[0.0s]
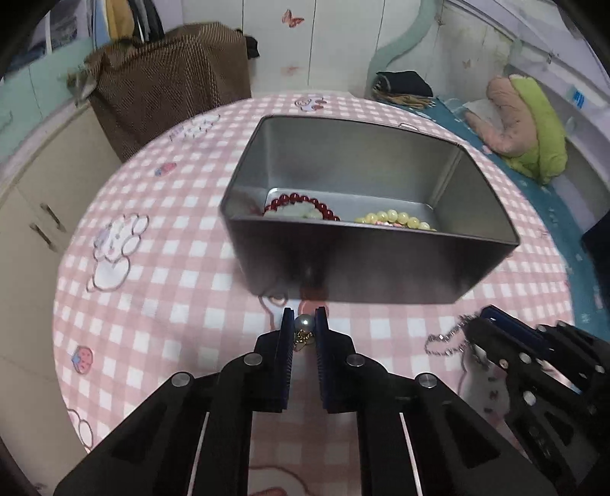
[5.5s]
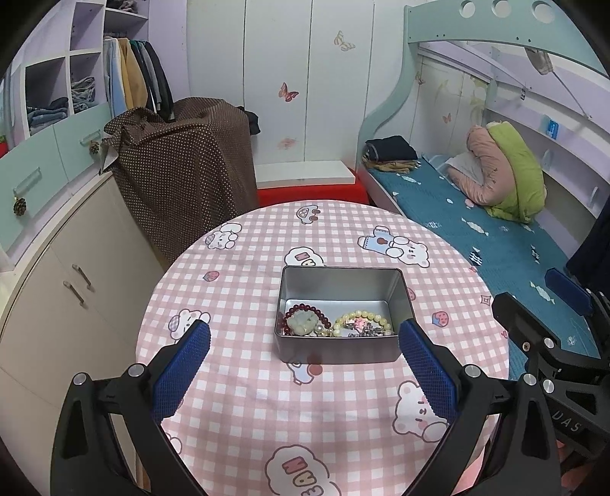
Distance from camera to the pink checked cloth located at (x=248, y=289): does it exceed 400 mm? No
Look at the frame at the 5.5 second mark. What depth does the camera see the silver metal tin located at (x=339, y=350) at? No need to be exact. 227 mm
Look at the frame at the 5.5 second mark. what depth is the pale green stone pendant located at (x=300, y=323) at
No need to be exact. 281 mm
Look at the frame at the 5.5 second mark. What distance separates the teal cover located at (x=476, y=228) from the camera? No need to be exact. 977 mm
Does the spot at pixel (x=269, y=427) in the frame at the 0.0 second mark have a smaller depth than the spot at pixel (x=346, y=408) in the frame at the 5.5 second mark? Yes
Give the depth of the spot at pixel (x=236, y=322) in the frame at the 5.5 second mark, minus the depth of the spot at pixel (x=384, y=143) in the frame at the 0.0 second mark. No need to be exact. 153 mm
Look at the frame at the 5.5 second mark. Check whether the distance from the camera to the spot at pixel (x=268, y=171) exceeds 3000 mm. No
